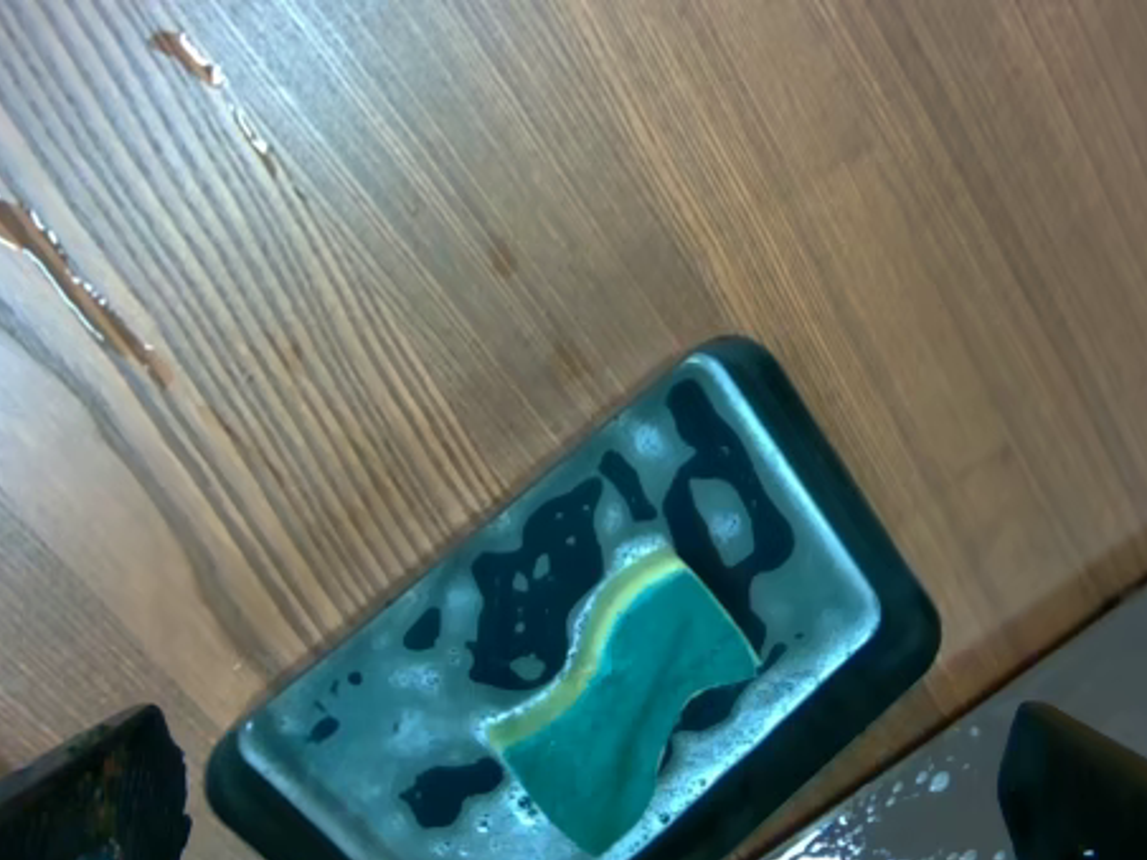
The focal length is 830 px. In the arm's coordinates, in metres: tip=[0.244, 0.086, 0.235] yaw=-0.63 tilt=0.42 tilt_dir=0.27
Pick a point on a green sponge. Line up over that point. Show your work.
Green sponge: at (661, 648)
Going straight down, the gripper lands at: (424, 463)
Gap right in the picture: about 0.102 m
Gap up in the picture: about -0.085 m
Picture right, in the arm's axes = (cos(yaw), sin(yaw)) = (cos(-0.63), sin(-0.63)) = (0.808, -0.589)
Picture up, in the arm's axes = (-sin(yaw), cos(yaw)) = (0.589, 0.808)
Move = gap right * picture right + gap up * picture up = 0.102 * (0.808, -0.589) + (-0.085) * (0.589, 0.808) = (0.032, -0.129) m
New position = tip + move = (0.244, 0.086) + (0.032, -0.129) = (0.276, -0.043) m
Length of the move = sqrt(0.032^2 + (-0.129)^2) = 0.133 m
Already lined up (within 0.02 m)? 0.133 >= 0.02, so no
